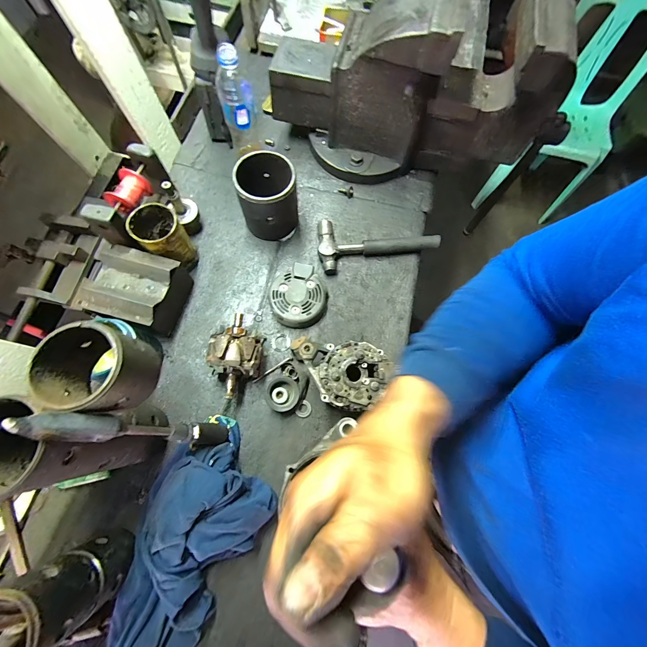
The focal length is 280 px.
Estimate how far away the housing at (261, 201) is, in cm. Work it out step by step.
Edge pixels: (265, 150), (265, 240)
Actual size ≈ 17.6 cm
Size in the image = 240 − 150 = 90 px
Distance = focal length × actual size / size in the image = 280 × 17.6 / 90 = 54.8 cm
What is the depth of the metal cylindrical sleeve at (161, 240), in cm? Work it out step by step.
Edge pixels: (135, 208), (196, 265)
Actual size ≈ 15.0 cm
Size in the image = √((196 − 135)² + (265 − 208)²) = 83 px
Distance = focal length × actual size / size in the image = 280 × 15.0 / 83 = 50.6 cm
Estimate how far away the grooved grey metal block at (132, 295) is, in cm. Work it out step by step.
Edge pixels: (81, 282), (181, 316)
Actual size ≈ 18.5 cm
Size in the image = √((181 − 81)² + (316 − 282)²) = 106 px
Distance = focal length × actual size / size in the image = 280 × 18.5 / 106 = 48.9 cm
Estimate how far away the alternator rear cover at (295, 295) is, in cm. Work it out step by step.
Edge pixels: (297, 262), (297, 329)
Actual size ≈ 12.7 cm
Size in the image = 329 − 262 = 67 px
Distance = focal length × actual size / size in the image = 280 × 12.7 / 67 = 53.1 cm
